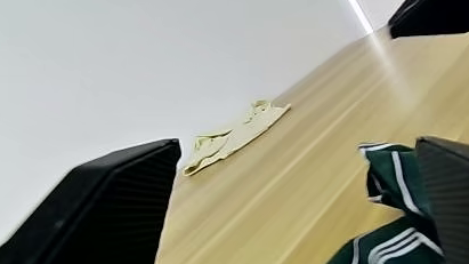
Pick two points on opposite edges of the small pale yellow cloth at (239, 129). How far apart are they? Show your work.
Real size ≈ 21.5 cm
Edge pixels: (188, 161), (278, 106)
Apparent size = √((278 - 188)² + (161 - 106)²) = 105 px
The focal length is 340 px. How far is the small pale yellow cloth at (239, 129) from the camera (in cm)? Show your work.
Depth = focal length · real size / apparent size = 340 · 21.5 / 105 = 69.6 cm
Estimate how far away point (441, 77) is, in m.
0.41
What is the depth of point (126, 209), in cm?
7.1
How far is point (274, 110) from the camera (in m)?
0.71
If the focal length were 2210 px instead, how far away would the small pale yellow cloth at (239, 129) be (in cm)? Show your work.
Depth = focal length · real size / apparent size = 2210 · 21.5 / 105 = 452.5 cm
